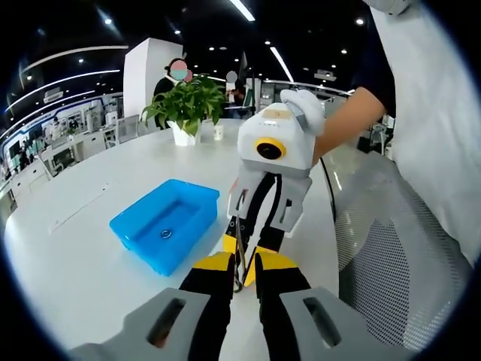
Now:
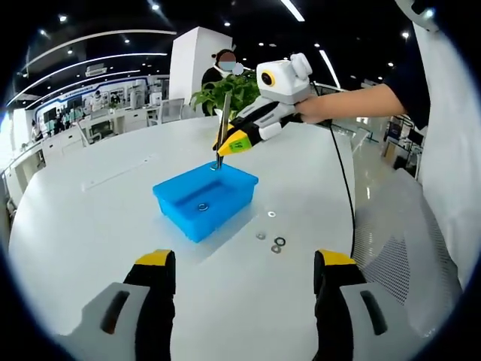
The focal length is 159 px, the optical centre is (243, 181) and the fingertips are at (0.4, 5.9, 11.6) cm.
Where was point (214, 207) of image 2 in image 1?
[178, 231]
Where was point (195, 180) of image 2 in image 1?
[153, 204]
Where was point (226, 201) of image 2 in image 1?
[190, 223]
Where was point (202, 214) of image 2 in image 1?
[167, 242]
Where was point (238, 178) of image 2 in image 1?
[198, 194]
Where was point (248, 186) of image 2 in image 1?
[210, 201]
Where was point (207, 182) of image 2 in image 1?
[166, 204]
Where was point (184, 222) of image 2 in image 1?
[149, 256]
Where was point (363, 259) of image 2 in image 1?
[348, 251]
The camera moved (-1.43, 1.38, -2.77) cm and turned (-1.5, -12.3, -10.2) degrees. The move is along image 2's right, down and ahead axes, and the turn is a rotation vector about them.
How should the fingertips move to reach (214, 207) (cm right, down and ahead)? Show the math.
Same point in image 1: (178, 231)
Lens distortion: too large to triangulate
Depth by eye ≈ 22.5 cm
Right of the camera ≈ -4.2 cm
Down from the camera ≈ 3.8 cm
From the fingertips = (right, down, depth) - fingertips = (-4.2, 3.8, 22.5) - (0.4, 5.9, 11.6) = (-4.6, -2.1, 10.9) cm
Between the fingers? no
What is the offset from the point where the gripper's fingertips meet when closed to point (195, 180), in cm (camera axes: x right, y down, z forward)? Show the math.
Same point in image 1: (153, 204)
Lens distortion: too large to triangulate
Depth by eye ≈ 32.4 cm
Right of the camera ≈ -10.1 cm
Down from the camera ≈ -0.2 cm
From the fingertips = (right, down, depth) - fingertips = (-10.1, -0.2, 32.4) - (0.4, 5.9, 11.6) = (-10.5, -6.1, 20.8) cm
Between the fingers? no
